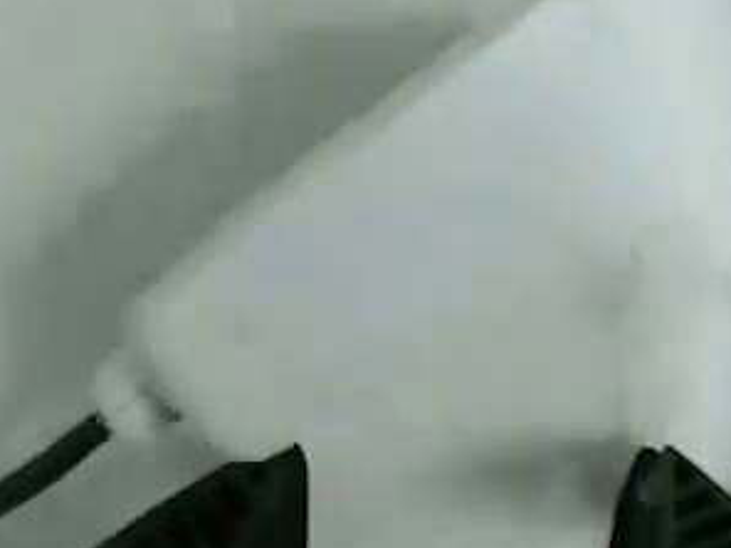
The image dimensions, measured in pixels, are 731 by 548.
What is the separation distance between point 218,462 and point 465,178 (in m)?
0.050

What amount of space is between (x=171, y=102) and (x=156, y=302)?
0.030m

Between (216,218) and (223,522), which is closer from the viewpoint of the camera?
(223,522)

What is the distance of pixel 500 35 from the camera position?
0.461 ft

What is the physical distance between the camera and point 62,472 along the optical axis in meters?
0.147

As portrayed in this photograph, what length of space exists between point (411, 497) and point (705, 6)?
0.076 metres

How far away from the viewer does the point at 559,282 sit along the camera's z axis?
0.145 m

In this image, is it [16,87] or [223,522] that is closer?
[223,522]

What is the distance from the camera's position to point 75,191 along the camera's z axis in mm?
152

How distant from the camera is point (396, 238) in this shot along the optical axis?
140 mm

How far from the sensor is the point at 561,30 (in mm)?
141

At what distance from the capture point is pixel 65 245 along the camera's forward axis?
15.2 centimetres

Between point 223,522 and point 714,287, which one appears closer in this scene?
point 223,522

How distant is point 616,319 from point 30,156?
3.20 inches

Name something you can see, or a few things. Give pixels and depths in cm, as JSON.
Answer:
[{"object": "blurred white block", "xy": [403, 220], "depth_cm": 13.9}]

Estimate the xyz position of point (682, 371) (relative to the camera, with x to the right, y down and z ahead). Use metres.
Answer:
(0.043, 0.013, 0.151)

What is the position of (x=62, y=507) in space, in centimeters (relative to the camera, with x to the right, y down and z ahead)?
(-4.0, 3.1, 14.8)

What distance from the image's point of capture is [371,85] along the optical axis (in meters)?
0.152
